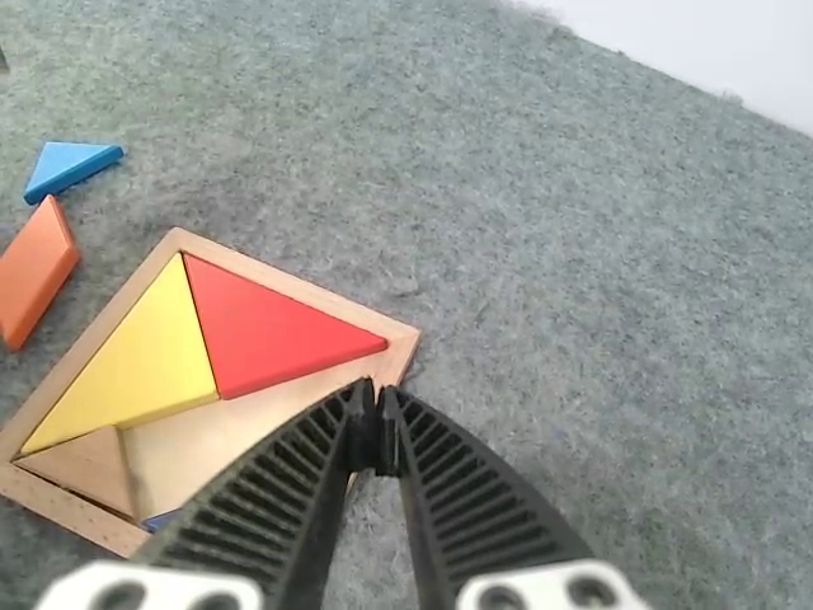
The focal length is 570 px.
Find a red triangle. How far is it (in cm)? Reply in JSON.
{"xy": [267, 339], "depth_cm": 23.3}
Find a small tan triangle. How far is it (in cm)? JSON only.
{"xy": [85, 464], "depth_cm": 20.3}
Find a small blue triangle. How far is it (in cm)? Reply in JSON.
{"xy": [66, 164], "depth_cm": 26.6}
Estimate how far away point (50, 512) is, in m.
0.194
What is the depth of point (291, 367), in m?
0.229
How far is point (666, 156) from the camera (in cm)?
32.4
